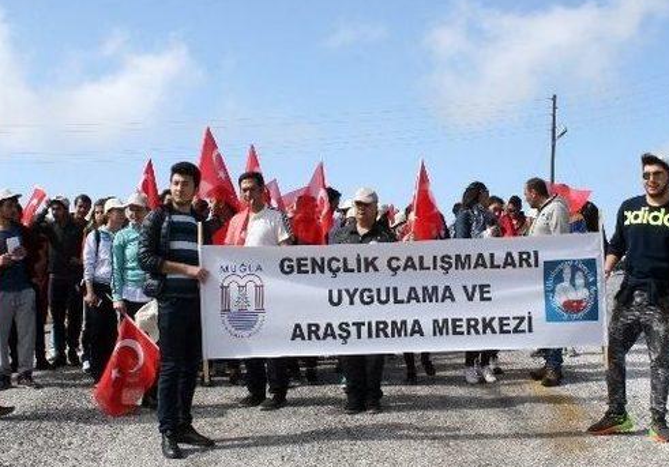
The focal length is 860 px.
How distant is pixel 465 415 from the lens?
282 inches

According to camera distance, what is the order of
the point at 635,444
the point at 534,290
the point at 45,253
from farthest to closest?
the point at 45,253
the point at 534,290
the point at 635,444

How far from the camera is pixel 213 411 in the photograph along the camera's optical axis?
25.1ft

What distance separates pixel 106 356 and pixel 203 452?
10.3 ft

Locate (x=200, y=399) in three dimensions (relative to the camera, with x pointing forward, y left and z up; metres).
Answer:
(8.25, 1.29, -1.60)

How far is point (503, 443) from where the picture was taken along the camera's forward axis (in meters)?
6.21

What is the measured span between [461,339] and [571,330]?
0.88 metres

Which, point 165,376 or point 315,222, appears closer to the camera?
point 165,376

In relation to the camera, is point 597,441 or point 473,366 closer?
point 597,441

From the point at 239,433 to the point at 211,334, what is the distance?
812 millimetres

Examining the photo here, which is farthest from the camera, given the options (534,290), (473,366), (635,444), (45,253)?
(45,253)

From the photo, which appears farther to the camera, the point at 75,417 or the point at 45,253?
the point at 45,253

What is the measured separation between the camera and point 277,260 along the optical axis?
7.07 m

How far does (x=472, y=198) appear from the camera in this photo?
9456 mm

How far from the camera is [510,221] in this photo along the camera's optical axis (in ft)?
37.3

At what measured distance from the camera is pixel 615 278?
26531 millimetres

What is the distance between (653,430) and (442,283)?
1.96 meters

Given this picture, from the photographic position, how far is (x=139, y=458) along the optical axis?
6057 mm

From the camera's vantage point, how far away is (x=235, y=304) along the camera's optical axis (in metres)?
6.91

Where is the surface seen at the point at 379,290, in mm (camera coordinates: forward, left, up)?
(7105, -370, -472)

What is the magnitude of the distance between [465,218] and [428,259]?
2.37 m

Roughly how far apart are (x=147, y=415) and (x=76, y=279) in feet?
12.6

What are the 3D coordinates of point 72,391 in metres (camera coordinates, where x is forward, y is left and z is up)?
(8.78, 2.69, -1.62)
